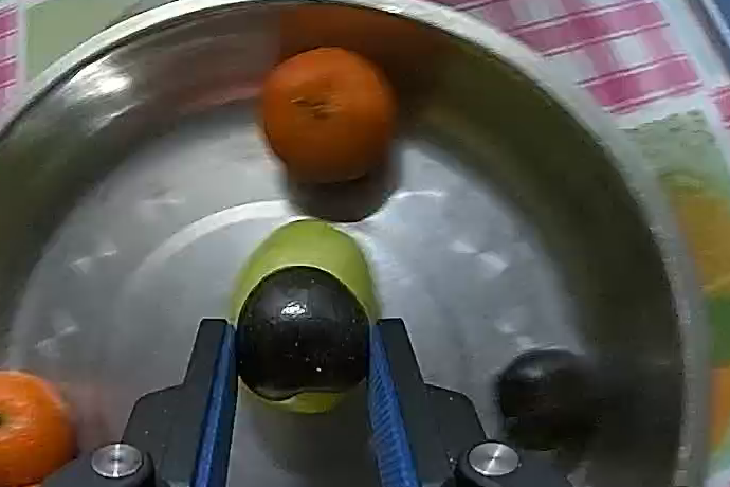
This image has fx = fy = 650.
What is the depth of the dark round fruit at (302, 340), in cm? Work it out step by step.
True size: about 2.5 cm
Endpoints: (302, 266), (302, 394)
Size in the image = 394 - 266 = 128 px
Depth = focal length * true size / size in the image = 650 * 2.5 / 128 = 12.7 cm
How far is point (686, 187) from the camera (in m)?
0.184
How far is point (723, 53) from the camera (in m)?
0.199
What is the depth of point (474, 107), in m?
0.187
